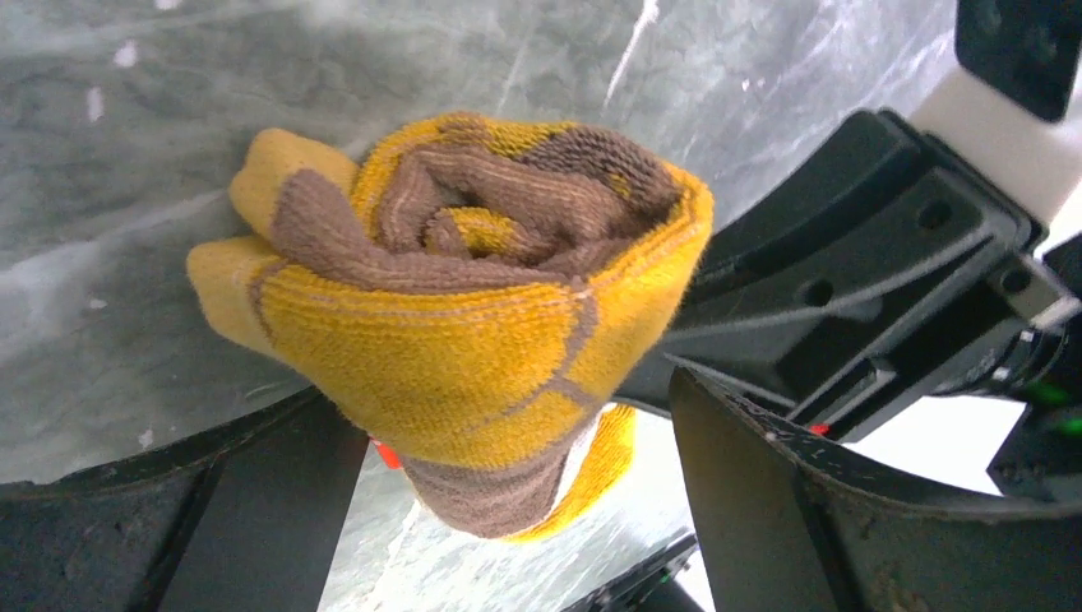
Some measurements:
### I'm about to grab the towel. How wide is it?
3 inches

